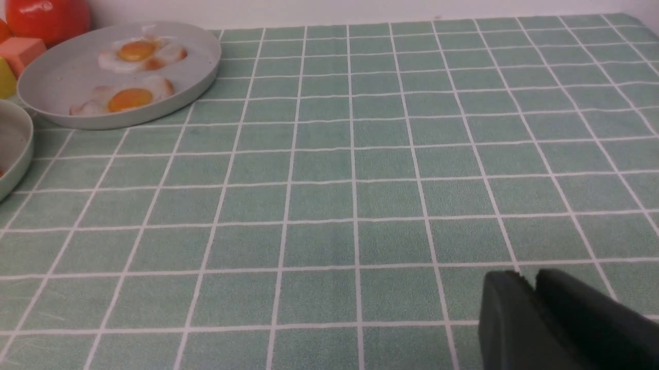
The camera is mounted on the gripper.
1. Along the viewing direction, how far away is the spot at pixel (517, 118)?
15.4 in
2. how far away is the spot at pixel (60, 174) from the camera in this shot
14.3 in
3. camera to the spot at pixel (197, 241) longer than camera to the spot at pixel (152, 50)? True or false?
false
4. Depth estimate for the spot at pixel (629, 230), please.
11.7 in
